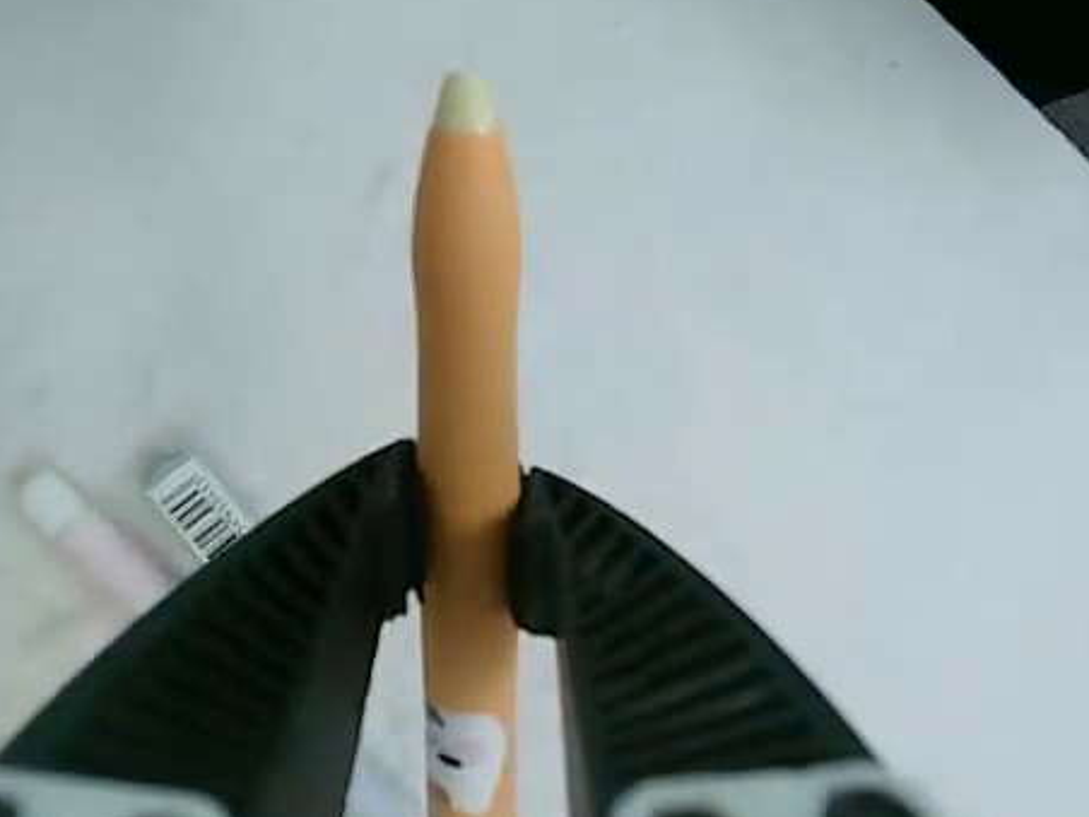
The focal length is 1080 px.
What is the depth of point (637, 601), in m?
0.11
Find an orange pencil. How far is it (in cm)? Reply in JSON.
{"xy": [466, 251], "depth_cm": 12.2}
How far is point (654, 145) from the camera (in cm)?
32.0
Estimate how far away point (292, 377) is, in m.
0.28
